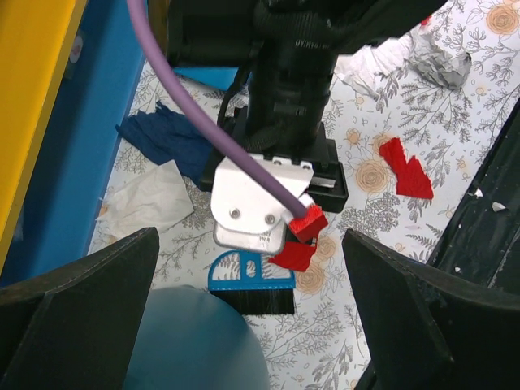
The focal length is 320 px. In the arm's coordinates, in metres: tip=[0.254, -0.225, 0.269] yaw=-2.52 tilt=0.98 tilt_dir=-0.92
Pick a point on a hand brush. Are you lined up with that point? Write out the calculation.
Hand brush: at (253, 294)
Going straight down, the gripper lands at: (253, 235)
Offset right in the picture ~ -0.009 m
Offset up in the picture ~ -0.074 m
Picture right, in the arm's axes = (cos(yaw), sin(yaw)) = (cos(-2.52), sin(-2.52)) = (-0.813, -0.582)
Picture up, in the arm's axes = (-sin(yaw), cos(yaw)) = (0.582, -0.813)
Move = offset right * picture right + offset up * picture up = -0.009 * (-0.813, -0.582) + (-0.074) * (0.582, -0.813) = (-0.036, 0.065) m
Goal = tip + move = (0.254, -0.225) + (-0.036, 0.065) = (0.218, -0.160) m
Distance to move = sqrt((-0.036)**2 + 0.065**2) = 0.074 m
Lined up (within 0.02 m)? 0.074 >= 0.02, so no
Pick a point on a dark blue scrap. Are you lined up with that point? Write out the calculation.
Dark blue scrap: at (163, 134)
Going straight down, the gripper lands at: (253, 235)
Offset right in the picture ~ -0.123 m
Offset up in the picture ~ 0.124 m
Picture right, in the arm's axes = (cos(yaw), sin(yaw)) = (cos(-2.52), sin(-2.52)) = (-0.813, -0.582)
Picture up, in the arm's axes = (-sin(yaw), cos(yaw)) = (0.582, -0.813)
Move = offset right * picture right + offset up * picture up = -0.123 * (-0.813, -0.582) + 0.124 * (0.582, -0.813) = (0.172, -0.029) m
Goal = tip + move = (0.254, -0.225) + (0.172, -0.029) = (0.426, -0.254) m
Distance to move = sqrt(0.172**2 + (-0.029)**2) = 0.174 m
Lined up (within 0.02 m)? 0.174 >= 0.02, so no
